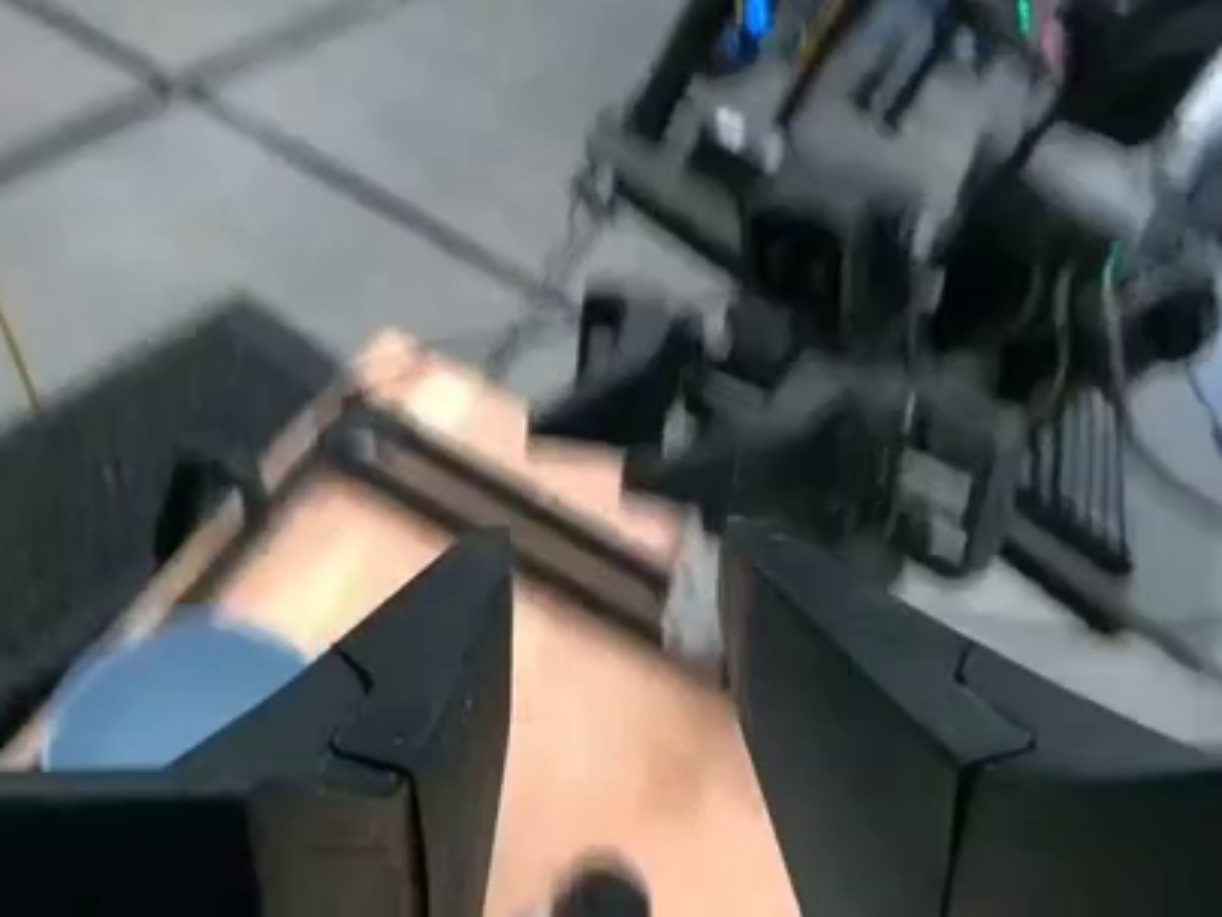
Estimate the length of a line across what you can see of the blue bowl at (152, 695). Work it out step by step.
Actual span ≈ 12.7 cm
Edges: (42, 749), (282, 643)
Span in pixels = √((282 − 42)² + (749 − 643)²) = 262 px
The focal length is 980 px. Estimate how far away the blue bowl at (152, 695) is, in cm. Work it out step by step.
Depth = focal length × actual span / span in pixels = 980 × 12.7 / 262 = 47.5 cm
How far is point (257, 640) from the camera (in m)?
0.53
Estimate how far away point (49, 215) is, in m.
2.08
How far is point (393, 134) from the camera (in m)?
2.90
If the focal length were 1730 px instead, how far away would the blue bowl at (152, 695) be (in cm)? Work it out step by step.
Depth = focal length × actual span / span in pixels = 1730 × 12.7 / 262 = 83.9 cm
